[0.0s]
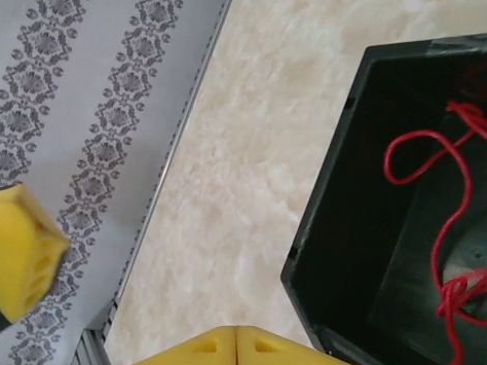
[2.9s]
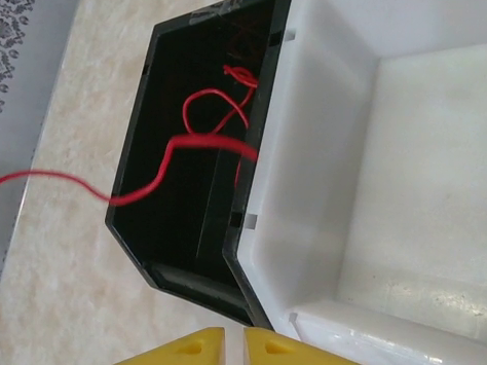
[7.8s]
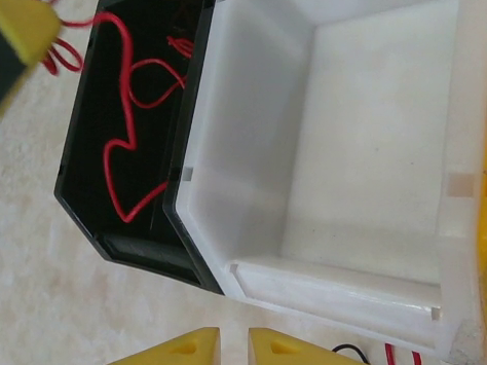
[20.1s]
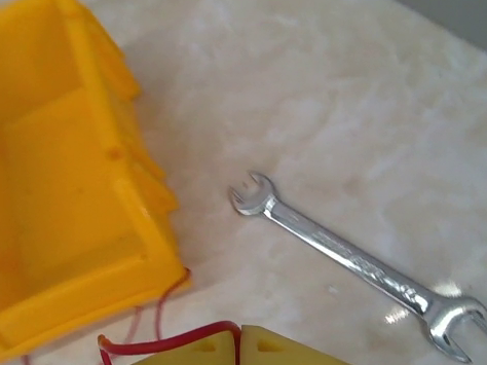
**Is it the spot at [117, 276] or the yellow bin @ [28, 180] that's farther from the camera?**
The yellow bin @ [28, 180] is more distant.

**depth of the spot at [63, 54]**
The spot at [63, 54] sits about 10.1 inches away.

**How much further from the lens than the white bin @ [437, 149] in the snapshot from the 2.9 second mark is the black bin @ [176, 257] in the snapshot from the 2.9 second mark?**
3.2 inches.

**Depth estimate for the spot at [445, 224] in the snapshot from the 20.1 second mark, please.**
The spot at [445, 224] in the snapshot from the 20.1 second mark sits about 8.3 inches away.

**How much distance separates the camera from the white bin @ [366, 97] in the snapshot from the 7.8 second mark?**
8.8 inches.

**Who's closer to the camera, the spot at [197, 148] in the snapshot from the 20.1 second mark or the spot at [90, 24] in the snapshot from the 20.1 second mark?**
Going with the spot at [90, 24] in the snapshot from the 20.1 second mark.

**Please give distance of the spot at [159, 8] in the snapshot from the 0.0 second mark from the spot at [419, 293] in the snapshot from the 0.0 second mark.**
Somewhere around 23.0 inches.

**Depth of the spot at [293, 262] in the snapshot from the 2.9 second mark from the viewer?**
7.5 inches.

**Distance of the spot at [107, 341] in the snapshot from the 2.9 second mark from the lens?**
Around 14.2 inches.

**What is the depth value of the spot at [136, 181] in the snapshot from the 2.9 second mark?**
Roughly 10.4 inches from the viewpoint.

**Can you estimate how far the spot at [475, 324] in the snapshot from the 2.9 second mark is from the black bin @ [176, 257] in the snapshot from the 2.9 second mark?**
I get 7.4 inches.

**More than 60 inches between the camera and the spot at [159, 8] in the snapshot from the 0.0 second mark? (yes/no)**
No

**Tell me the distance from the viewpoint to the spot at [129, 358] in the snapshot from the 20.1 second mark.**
It's roughly 8.8 inches from the lens.

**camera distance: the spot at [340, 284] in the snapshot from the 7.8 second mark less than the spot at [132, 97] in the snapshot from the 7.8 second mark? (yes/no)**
Yes

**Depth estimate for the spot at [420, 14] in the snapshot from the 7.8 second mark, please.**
About 8.5 inches.

